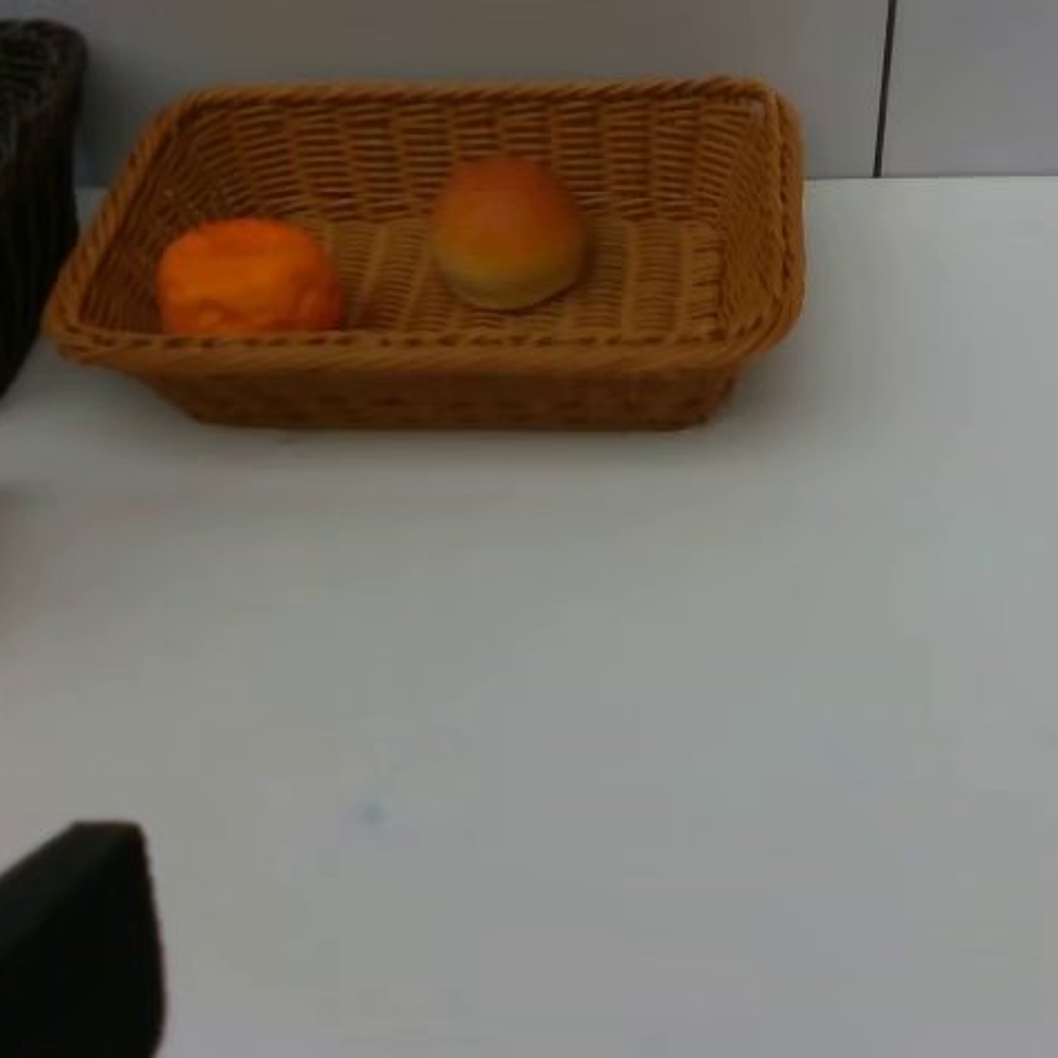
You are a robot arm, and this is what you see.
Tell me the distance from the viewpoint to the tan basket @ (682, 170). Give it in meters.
0.619 m
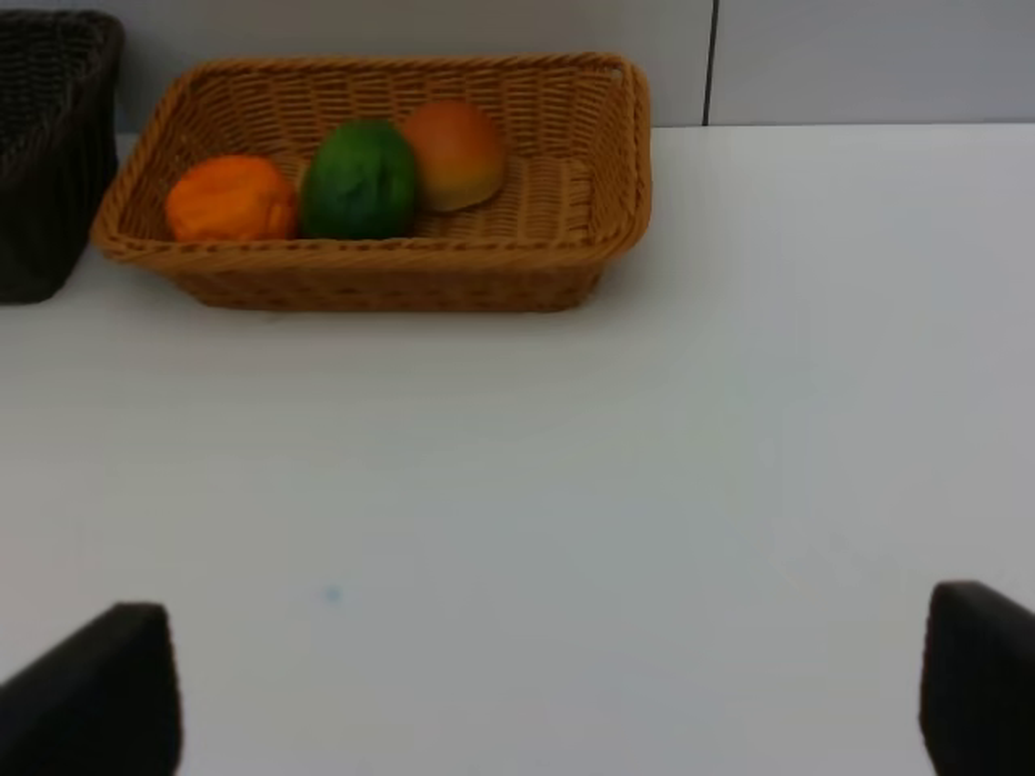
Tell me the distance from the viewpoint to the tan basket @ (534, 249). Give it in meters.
0.479 m
